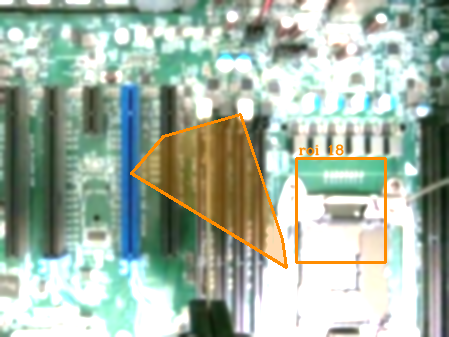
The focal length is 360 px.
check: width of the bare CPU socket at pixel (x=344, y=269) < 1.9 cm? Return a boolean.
false

